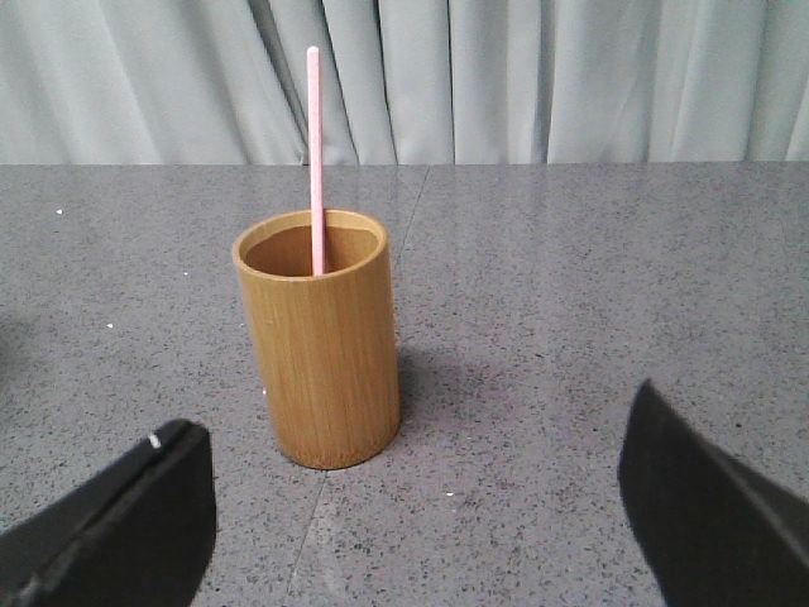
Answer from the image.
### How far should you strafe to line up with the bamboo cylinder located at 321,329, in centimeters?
left 4.3

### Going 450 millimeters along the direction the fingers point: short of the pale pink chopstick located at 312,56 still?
No

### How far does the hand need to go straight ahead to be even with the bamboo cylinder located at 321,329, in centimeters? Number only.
18.2

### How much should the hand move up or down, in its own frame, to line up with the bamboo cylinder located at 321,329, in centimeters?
down 5.5

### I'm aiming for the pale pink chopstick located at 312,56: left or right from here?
left

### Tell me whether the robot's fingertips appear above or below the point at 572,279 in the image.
Below

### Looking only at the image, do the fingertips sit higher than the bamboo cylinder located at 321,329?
No

